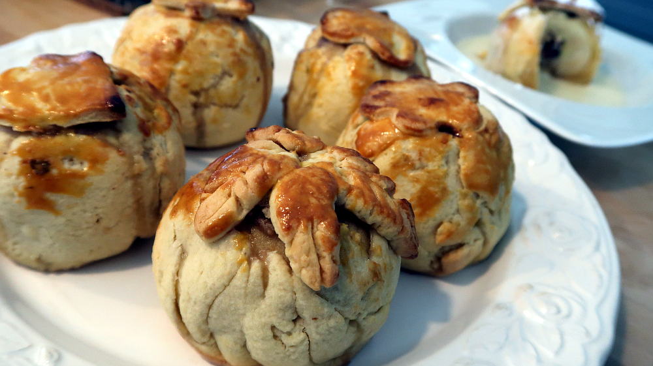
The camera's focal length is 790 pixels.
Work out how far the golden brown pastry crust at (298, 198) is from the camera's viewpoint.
Close to 26.5 cm.
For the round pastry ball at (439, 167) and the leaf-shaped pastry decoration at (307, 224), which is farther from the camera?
It's the round pastry ball.
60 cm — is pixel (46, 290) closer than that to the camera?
yep
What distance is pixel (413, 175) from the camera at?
I'd say 32.3 cm.
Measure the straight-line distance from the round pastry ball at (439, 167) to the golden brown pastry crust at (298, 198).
About 8.1 cm, straight-line.
